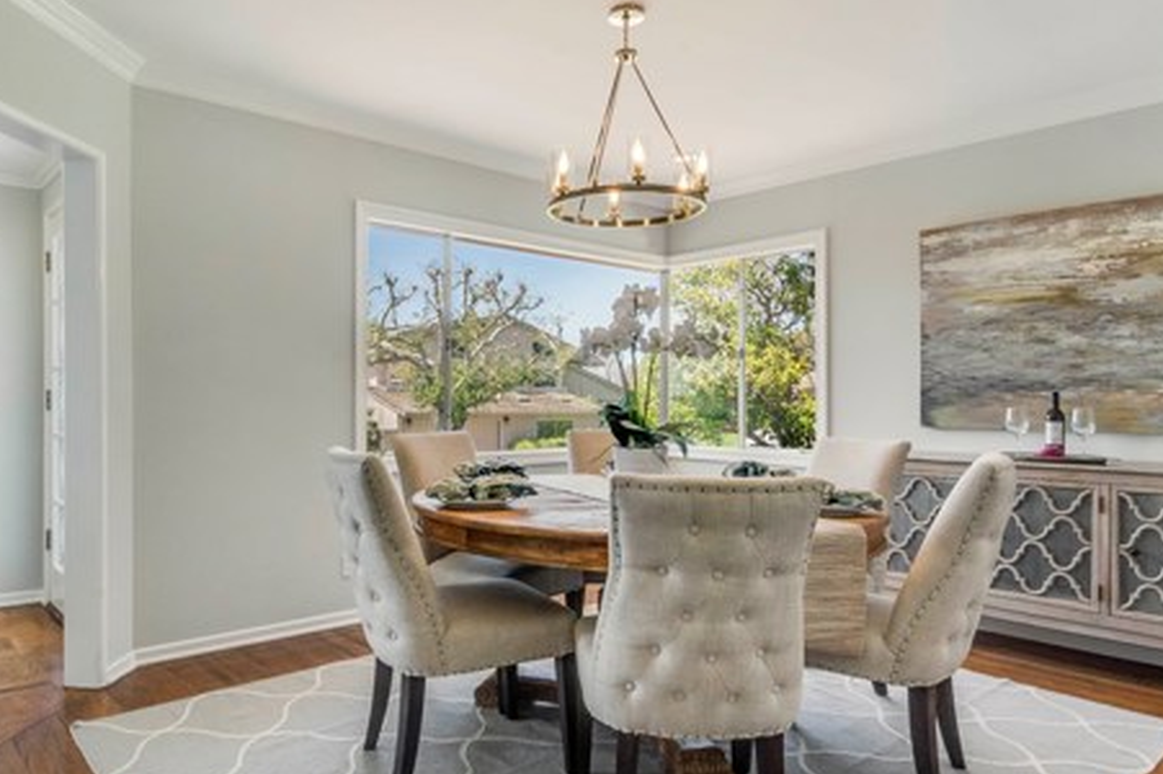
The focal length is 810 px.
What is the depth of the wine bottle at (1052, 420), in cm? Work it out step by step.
Edges: (1057, 390), (1050, 458)
True size ≈ 29.5 cm
Apparent size = √((1057 − 1050)² + (458 − 390)²) = 68 px
Distance = focal length × true size / apparent size = 810 × 29.5 / 68 = 351.4 cm
